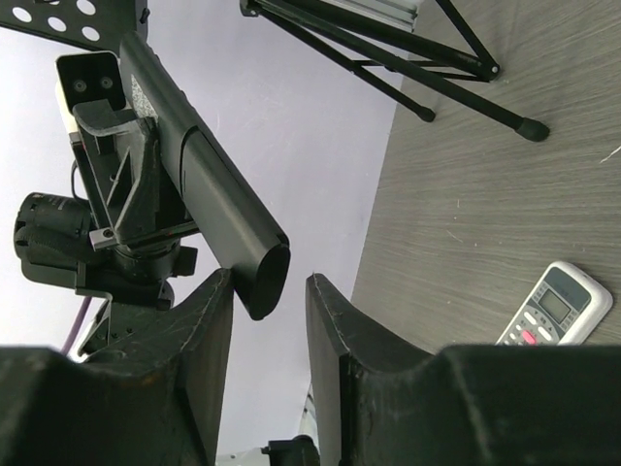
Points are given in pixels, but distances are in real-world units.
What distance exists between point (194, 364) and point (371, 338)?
0.120 feet

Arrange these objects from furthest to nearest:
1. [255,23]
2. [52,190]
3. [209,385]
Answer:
[255,23] → [52,190] → [209,385]

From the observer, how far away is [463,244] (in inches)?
19.51

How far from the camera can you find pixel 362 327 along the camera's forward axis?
9.4cm

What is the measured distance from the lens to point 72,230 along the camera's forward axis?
303mm

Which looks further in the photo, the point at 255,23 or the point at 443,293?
the point at 255,23

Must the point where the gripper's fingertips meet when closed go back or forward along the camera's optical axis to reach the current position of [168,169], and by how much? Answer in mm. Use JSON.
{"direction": "forward", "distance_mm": 34}

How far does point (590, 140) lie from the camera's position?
370 mm

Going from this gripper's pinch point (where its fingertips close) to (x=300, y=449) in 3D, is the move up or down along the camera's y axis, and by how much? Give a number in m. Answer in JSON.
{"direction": "down", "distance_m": 0.248}

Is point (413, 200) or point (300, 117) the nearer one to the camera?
point (413, 200)

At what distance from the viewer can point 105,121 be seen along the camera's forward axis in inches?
9.69

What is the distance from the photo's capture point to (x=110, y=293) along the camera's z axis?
1.062ft

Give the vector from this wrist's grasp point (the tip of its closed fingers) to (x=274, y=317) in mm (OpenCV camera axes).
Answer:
(-57, 146, 658)

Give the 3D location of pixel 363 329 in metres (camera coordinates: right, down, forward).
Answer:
(0.011, 0.021, 0.093)

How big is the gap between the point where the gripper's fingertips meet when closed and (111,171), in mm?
156

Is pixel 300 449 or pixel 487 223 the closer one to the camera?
pixel 487 223

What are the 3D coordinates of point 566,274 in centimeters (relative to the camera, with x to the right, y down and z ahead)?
(19.9, 3.2, 34.3)

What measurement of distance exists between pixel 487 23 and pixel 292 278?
0.511 meters

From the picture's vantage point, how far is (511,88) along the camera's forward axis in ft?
1.576

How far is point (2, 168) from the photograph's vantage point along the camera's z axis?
0.654 metres

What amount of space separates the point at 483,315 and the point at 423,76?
9.62 inches

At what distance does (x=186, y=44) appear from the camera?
28.47 inches

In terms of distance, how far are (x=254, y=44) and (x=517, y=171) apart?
20.69 inches

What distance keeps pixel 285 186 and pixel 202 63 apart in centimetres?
26.6

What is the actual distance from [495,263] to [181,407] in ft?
1.420

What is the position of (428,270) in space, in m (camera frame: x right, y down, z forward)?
(0.149, 0.048, 0.550)

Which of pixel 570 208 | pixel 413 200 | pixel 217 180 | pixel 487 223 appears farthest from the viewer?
pixel 413 200
